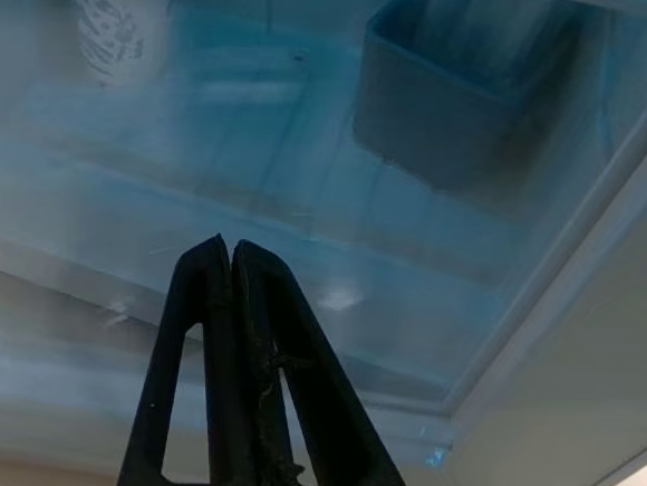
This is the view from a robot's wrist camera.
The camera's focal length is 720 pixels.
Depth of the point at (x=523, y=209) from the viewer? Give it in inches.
16.1 inches
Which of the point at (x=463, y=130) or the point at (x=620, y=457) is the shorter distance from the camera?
the point at (x=620, y=457)
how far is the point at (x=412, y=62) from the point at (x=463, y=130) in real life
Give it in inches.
1.7 inches
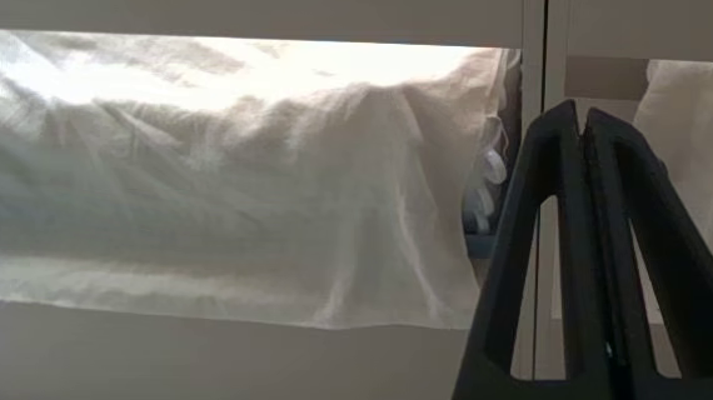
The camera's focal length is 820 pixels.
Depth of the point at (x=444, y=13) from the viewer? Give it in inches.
22.5 inches
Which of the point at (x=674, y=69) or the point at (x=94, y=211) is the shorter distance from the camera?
the point at (x=674, y=69)
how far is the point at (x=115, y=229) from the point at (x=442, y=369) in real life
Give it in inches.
16.7 inches
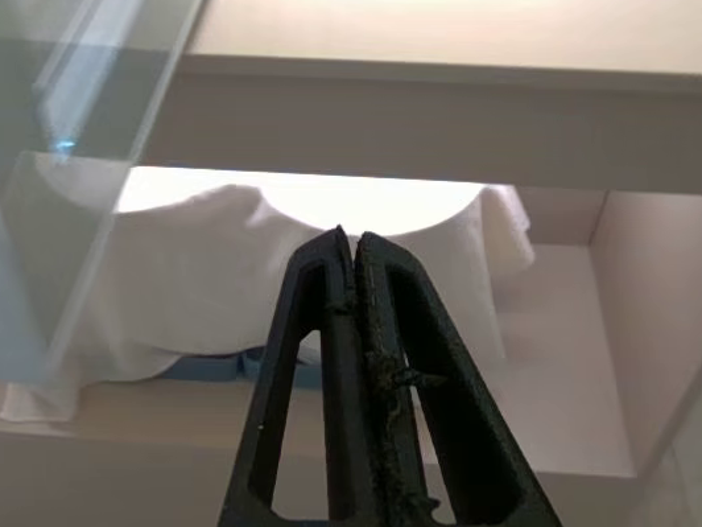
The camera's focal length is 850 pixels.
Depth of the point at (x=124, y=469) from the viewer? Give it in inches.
37.9 inches
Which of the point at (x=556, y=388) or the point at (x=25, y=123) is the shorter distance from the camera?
the point at (x=25, y=123)
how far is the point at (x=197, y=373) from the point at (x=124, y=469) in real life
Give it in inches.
5.5 inches
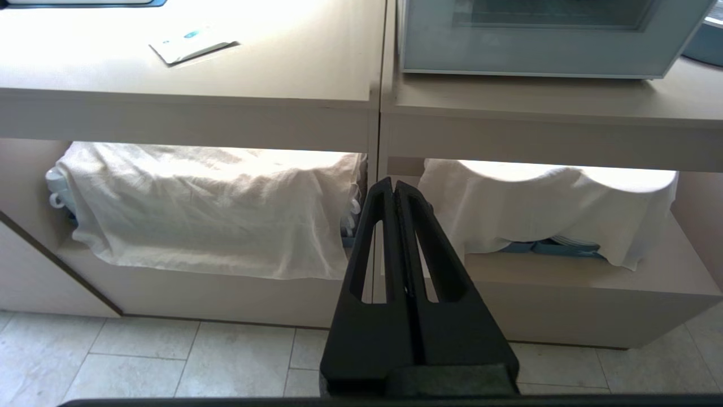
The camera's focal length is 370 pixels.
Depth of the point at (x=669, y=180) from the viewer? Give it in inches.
30.1 inches
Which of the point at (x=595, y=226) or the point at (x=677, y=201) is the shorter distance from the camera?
the point at (x=595, y=226)
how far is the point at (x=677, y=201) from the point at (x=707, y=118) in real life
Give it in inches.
26.5 inches
